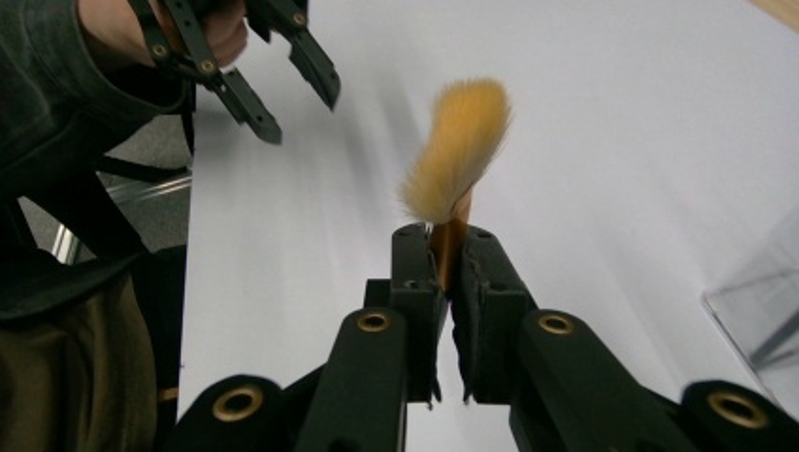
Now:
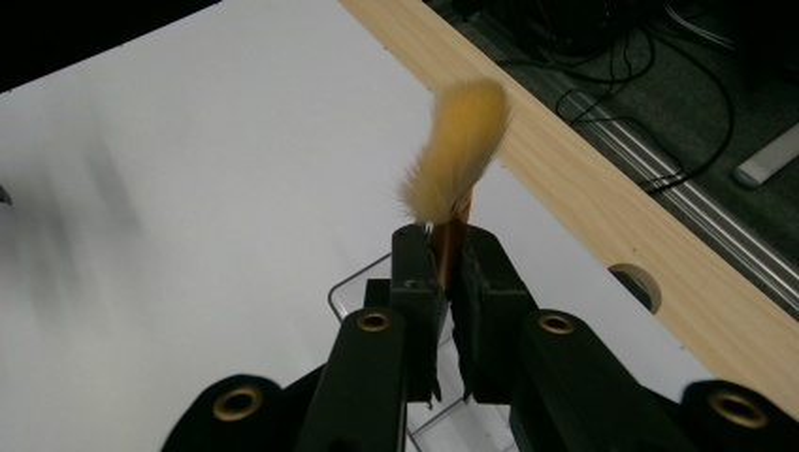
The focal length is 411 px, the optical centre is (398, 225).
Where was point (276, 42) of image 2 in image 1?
out of view
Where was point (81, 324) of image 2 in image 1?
[344, 206]
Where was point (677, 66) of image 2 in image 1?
out of view
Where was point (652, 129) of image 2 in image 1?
out of view
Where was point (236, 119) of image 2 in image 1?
[525, 40]
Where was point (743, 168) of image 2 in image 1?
out of view
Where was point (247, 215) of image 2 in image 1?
[539, 133]
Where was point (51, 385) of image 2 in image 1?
[309, 256]
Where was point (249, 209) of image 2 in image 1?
[541, 128]
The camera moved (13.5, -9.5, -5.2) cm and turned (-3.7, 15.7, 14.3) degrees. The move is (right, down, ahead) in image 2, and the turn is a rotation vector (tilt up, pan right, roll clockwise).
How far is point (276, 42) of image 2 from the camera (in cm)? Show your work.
Match in image 1: out of view, so can't triangulate
Estimated depth ≈ 47.8 cm
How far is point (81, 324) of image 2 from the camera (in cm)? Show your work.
Match in image 1: (344, 206)
Lens distortion: small
With the camera's turn undone = (344, 206) rotated by (3.7, -15.7, -14.3) degrees = (216, 207)
Parallax in x = 216 - 81 = 135 px
Pixels from centre = 216 - 398 = -182 px
Depth = (focal length * move right - pixels from centre * move ahead) / parallax = (411 * 13.5 - (-182) * (-5.2)) / 135 = (5548.5 - 946.4) / 135 = 4602.1 / 135 = 34.1 cm
